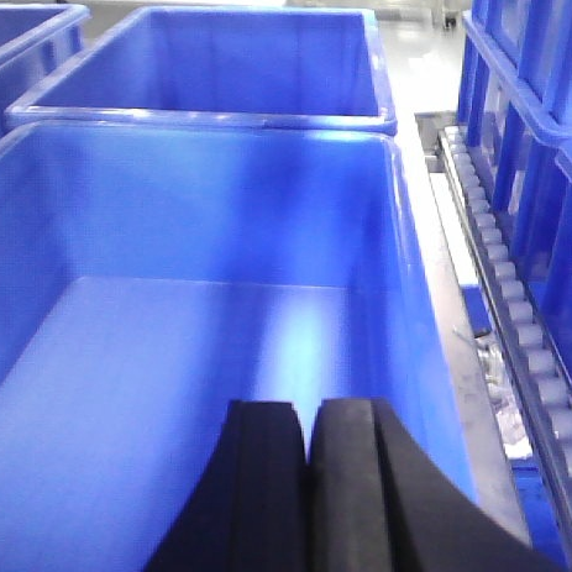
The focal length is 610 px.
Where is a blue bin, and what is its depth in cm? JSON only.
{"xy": [176, 66], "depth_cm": 92.2}
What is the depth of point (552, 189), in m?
0.557
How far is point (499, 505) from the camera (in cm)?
38.2
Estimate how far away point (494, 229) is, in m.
0.732
